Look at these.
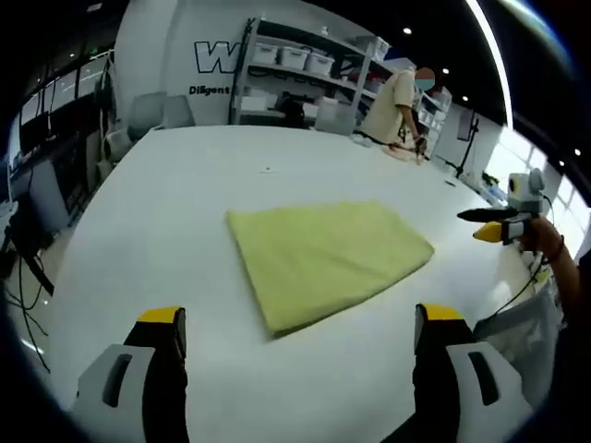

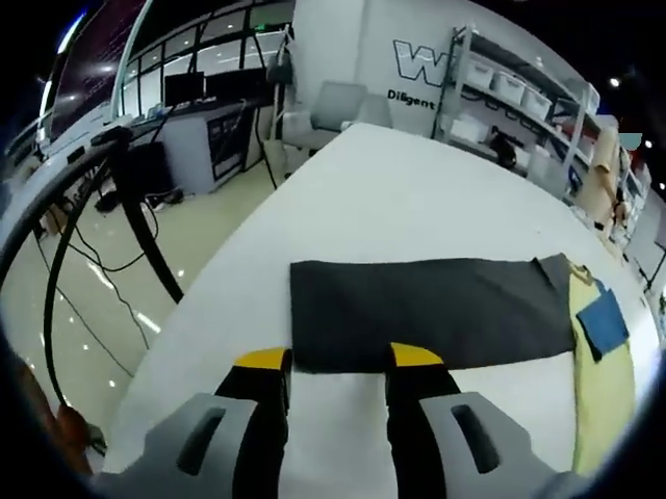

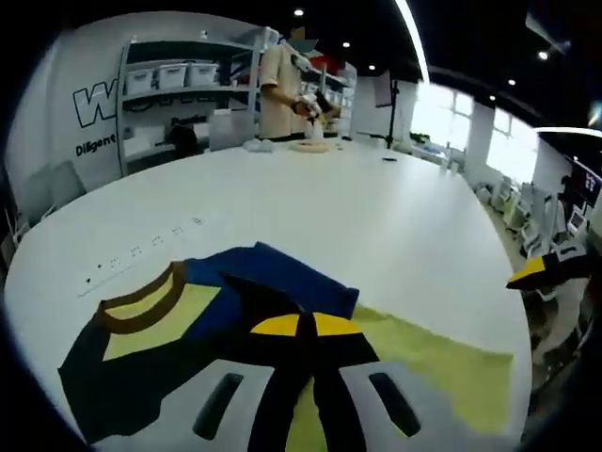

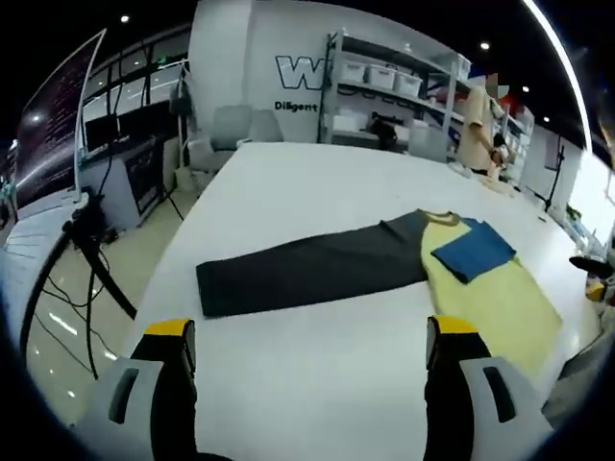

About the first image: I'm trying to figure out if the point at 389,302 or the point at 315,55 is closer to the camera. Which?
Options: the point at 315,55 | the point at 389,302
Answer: the point at 389,302
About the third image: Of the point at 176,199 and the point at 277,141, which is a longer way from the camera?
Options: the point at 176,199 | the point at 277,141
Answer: the point at 277,141
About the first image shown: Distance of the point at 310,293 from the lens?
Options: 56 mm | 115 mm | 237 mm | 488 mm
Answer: 237 mm
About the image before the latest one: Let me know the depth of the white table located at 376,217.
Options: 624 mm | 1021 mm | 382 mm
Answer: 382 mm
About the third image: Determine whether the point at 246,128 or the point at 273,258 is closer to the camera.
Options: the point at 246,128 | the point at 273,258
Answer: the point at 273,258
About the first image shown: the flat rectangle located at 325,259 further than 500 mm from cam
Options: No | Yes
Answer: No
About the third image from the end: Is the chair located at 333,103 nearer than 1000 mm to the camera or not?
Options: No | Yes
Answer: No
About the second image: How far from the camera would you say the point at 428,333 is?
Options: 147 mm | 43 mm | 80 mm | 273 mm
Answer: 147 mm
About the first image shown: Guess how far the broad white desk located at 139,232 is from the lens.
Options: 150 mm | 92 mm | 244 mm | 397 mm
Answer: 244 mm
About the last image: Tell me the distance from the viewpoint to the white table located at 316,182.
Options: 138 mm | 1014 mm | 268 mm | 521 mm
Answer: 521 mm
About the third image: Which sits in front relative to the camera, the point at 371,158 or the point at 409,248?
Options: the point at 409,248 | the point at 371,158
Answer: the point at 409,248
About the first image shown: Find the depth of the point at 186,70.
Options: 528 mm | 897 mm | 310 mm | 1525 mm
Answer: 1525 mm
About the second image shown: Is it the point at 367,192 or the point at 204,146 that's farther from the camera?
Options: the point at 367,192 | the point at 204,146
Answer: the point at 204,146
